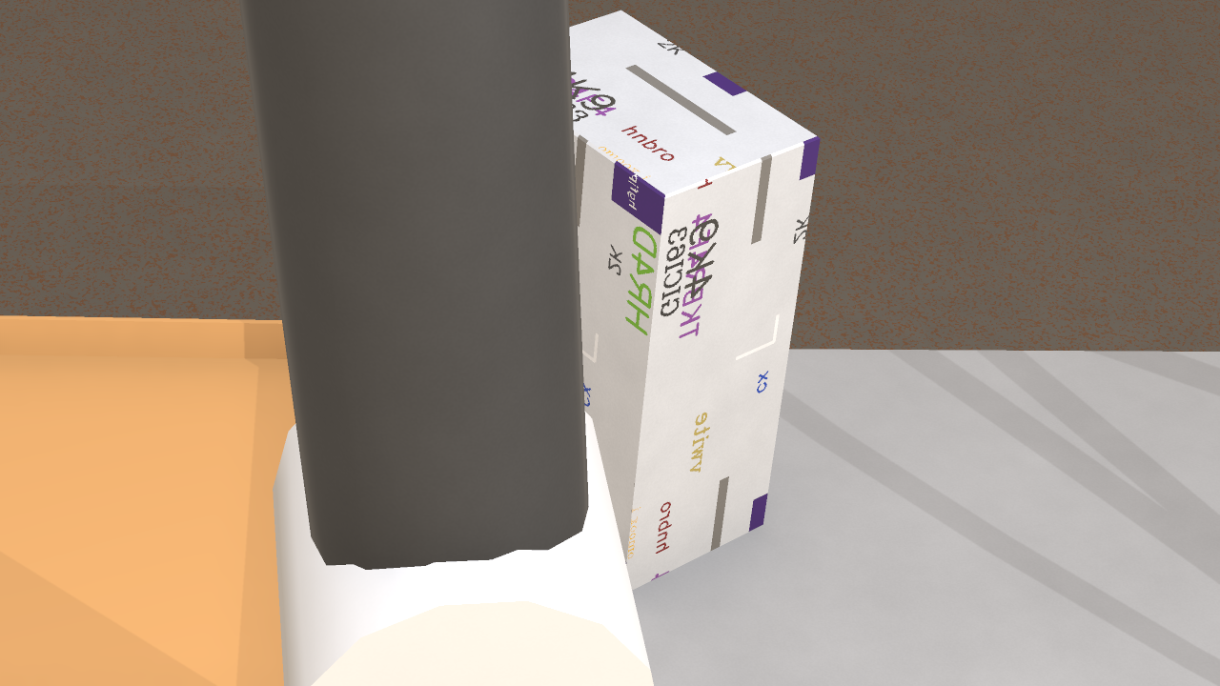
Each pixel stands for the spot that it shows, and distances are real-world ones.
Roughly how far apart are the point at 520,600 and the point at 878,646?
29.3 cm

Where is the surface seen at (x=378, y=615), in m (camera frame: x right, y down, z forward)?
(-0.055, 0.065, 0.568)

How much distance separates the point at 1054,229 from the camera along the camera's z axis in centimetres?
262.6

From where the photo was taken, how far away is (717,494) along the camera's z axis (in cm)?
84.9

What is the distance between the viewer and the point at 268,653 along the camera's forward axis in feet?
2.632

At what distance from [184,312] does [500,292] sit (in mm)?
1888

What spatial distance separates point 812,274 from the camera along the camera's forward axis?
99.09 inches

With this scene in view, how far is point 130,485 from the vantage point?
86.7cm

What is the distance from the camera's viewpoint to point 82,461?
876 millimetres

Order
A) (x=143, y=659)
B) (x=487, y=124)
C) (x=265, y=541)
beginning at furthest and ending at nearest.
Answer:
(x=265, y=541) → (x=143, y=659) → (x=487, y=124)

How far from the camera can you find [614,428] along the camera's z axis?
811mm

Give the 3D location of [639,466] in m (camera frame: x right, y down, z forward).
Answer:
(0.010, 0.042, 0.809)

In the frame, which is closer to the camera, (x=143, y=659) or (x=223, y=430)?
(x=143, y=659)

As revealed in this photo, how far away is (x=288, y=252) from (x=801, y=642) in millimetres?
347

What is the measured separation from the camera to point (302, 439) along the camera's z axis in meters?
0.583

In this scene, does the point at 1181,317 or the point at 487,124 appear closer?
the point at 487,124

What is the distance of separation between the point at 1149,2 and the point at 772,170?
7.974 feet

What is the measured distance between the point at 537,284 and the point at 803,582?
34.2 centimetres

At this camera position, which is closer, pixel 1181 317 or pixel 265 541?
pixel 265 541

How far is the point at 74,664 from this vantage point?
31.14 inches

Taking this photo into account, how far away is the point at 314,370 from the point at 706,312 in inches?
10.08

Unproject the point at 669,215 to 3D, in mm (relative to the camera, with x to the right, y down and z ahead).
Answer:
(19, -40, 751)

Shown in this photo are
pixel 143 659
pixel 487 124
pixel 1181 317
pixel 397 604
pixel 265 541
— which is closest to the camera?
pixel 487 124
